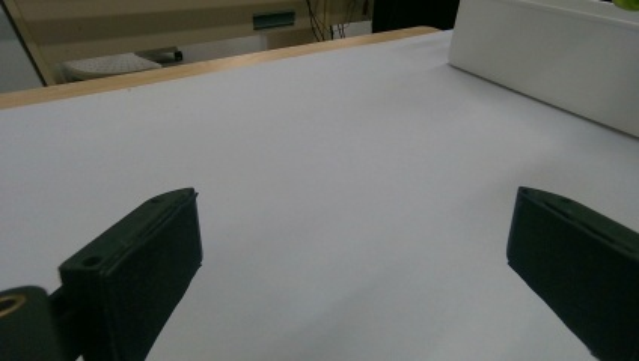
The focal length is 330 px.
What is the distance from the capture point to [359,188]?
243 mm

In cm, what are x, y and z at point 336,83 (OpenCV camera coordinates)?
(2.0, -11.5, 38.9)

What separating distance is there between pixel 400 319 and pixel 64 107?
1.154ft

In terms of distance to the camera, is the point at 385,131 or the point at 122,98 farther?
the point at 122,98

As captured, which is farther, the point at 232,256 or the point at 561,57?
the point at 561,57

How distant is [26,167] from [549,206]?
319 millimetres

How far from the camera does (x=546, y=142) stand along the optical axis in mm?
308

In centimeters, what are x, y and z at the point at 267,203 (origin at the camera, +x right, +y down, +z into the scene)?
(-3.6, 1.6, 22.5)

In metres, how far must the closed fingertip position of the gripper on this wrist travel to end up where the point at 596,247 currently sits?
0.07

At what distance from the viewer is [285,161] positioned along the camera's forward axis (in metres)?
0.26

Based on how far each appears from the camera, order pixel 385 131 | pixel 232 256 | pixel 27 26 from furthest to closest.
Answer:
pixel 27 26 → pixel 385 131 → pixel 232 256

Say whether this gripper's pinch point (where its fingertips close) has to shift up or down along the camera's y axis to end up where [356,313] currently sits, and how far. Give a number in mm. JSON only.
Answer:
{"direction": "down", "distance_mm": 61}

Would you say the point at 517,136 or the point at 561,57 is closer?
the point at 517,136

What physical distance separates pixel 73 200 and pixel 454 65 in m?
0.45

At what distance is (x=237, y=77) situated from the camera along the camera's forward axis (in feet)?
1.28

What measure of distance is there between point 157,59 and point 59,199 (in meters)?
2.07

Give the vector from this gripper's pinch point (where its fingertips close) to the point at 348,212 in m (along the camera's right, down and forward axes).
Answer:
(0.010, 0.015, 0.109)

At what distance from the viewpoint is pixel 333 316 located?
0.17 metres

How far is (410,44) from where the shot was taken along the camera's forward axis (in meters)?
0.52

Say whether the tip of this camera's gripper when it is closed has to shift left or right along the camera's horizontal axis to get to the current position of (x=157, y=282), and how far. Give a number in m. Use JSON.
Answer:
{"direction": "left", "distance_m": 0.045}

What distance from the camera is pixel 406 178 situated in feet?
0.84

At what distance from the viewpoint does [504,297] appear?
0.585 feet

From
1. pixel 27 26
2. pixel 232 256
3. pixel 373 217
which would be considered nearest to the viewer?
pixel 232 256

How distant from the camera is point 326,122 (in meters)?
0.32

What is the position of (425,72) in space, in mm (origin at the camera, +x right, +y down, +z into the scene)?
(139, -142, 431)

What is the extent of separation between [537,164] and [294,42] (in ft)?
5.97

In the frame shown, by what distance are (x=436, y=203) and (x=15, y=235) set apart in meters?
0.27
